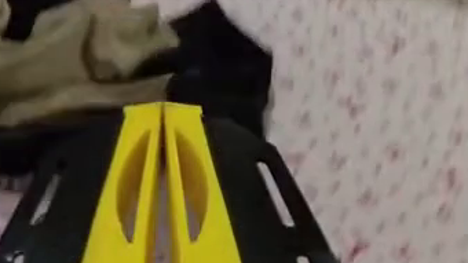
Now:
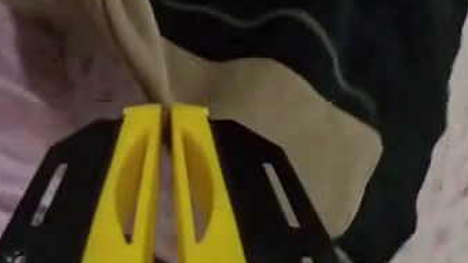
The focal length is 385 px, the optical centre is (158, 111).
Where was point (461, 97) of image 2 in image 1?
[323, 149]
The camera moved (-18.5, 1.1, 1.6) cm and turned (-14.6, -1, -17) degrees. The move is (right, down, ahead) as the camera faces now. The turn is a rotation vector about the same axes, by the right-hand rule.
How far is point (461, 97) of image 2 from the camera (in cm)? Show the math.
In image 1: (323, 149)
Lens distortion: too large to triangulate
Depth ~ 38.1 cm
